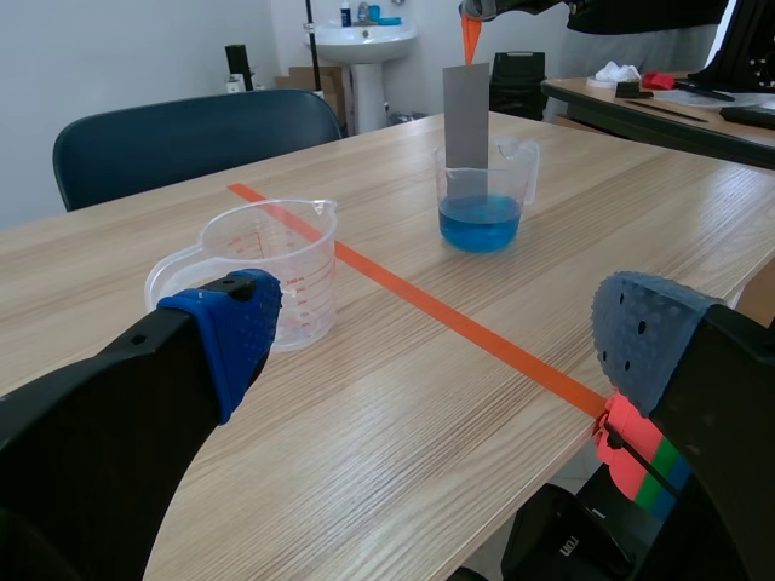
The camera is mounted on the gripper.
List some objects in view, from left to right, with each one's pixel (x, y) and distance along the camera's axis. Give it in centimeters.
dark blue chair: [102, 157]; 66.7 cm
clear plastic measuring cup: [293, 241]; 36.2 cm
cardboard box: [303, 76]; 206.6 cm
white pedestal sink: [363, 49]; 204.8 cm
gray rectangular sheet: [465, 88]; 40.3 cm
clear plastic measuring cup: [480, 208]; 42.8 cm
orange tape strip: [587, 401]; 29.9 cm
white crumpled tissue: [612, 72]; 106.4 cm
red cloth: [653, 80]; 104.6 cm

